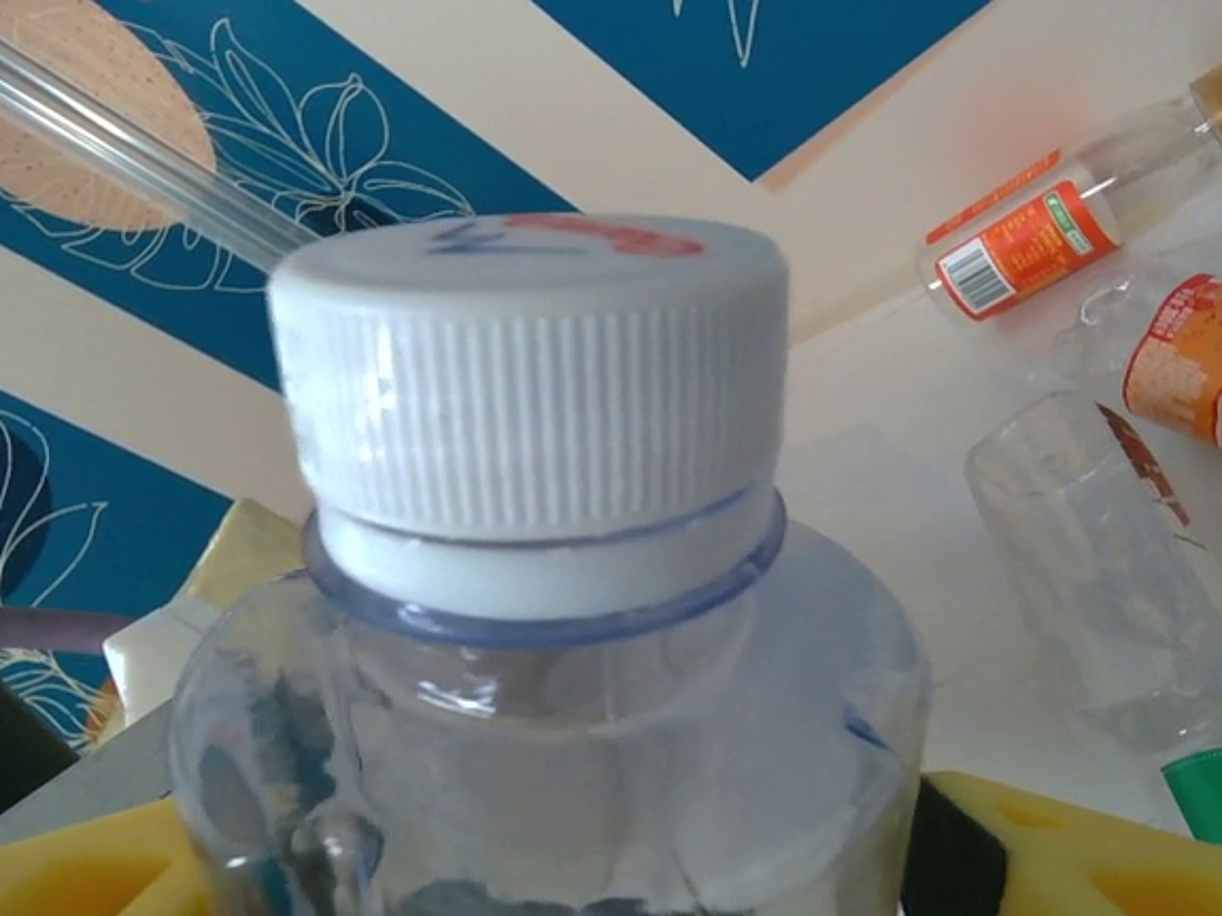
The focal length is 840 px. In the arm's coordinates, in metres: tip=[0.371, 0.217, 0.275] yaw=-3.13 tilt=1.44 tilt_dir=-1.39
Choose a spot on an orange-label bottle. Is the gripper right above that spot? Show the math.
Orange-label bottle: at (1050, 234)
Going straight down, the gripper lands: below the picture
Offset right in the picture ≈ 0.078 m
Offset up in the picture ≈ 0.356 m
Picture right, in the arm's axes = (cos(yaw), sin(yaw)) = (cos(-3.13), sin(-3.13)) = (-1.000, -0.012)
Picture up, in the arm's axes = (-sin(yaw), cos(yaw)) = (0.012, -1.000)
Move = offset right · picture right + offset up · picture up = 0.078 · (-1.000, -0.012) + 0.356 · (0.012, -1.000) = (-0.074, -0.357) m
Goal = tip + move = (0.371, 0.217) + (-0.074, -0.357) = (0.297, -0.140) m
Distance to move = √((-0.074)² + (-0.357)²) = 0.365 m
Lined up (within 0.02 m)? 0.365 ≥ 0.02, so no
